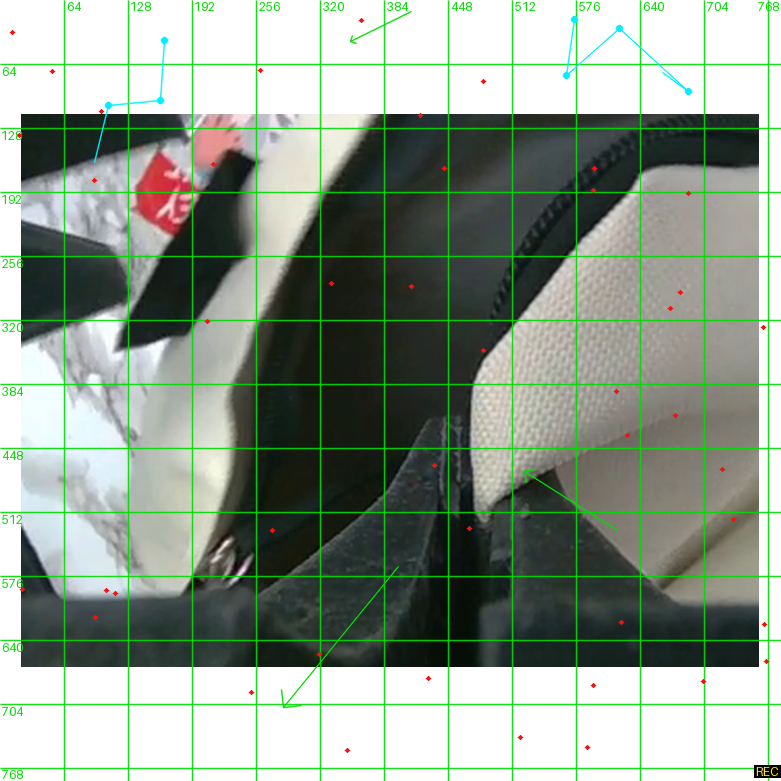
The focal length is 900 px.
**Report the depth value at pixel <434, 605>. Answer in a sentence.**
In camera coordinates, pixel <434, 605> has a depth of 76 mm.

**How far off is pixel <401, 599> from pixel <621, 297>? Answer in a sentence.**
Pixel <621, 297> and pixel <401, 599> sit about 57 mm from each other.

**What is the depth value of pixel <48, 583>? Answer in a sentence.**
Pixel <48, 583> appears at a camera distance of 523 mm.

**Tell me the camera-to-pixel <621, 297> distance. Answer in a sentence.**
Pixel <621, 297> sits 116 mm from the camera.

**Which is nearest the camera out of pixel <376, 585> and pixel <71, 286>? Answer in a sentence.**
Depth-wise, of pixel <376, 585> and pixel <71, 286>, the nearer is pixel <376, 585>.

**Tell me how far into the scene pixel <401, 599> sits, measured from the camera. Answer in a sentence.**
Pixel <401, 599> sits 78 mm from the camera.

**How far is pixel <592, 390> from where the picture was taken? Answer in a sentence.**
Relative to the camera, pixel <592, 390> sits at a depth of 116 mm.

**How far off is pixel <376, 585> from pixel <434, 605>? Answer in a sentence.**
Taking depth into account, pixel <434, 605> and pixel <376, 585> are 8 mm apart.

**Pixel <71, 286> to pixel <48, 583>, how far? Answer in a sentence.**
The straight-line distance between pixel <71, 286> and pixel <48, 583> is 365 mm.

